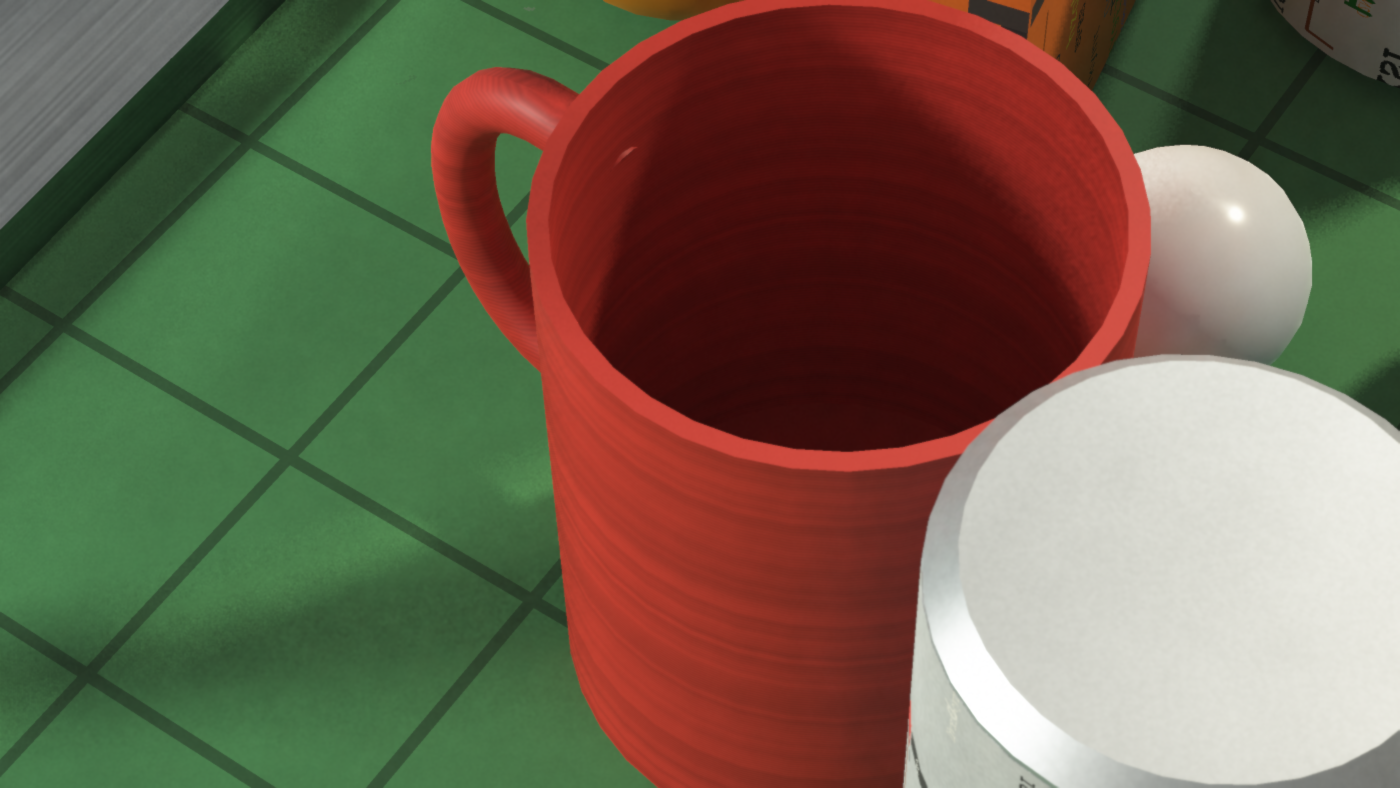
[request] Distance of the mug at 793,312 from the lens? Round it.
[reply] Approx. 0.47 metres
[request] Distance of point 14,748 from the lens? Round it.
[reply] Approx. 0.46 metres
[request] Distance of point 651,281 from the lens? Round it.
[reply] Approx. 0.45 metres
